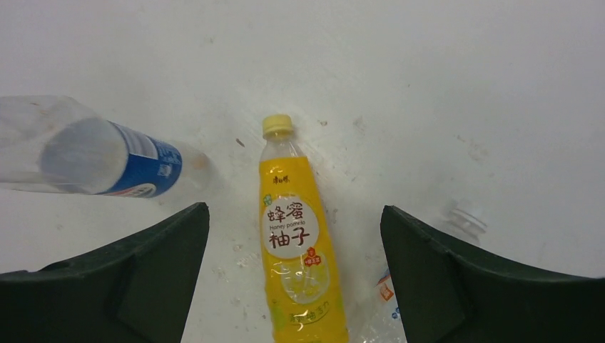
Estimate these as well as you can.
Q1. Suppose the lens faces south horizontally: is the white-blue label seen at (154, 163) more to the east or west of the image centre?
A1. east

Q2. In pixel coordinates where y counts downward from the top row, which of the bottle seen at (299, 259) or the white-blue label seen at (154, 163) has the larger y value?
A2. the bottle

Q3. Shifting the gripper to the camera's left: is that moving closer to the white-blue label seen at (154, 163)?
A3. yes

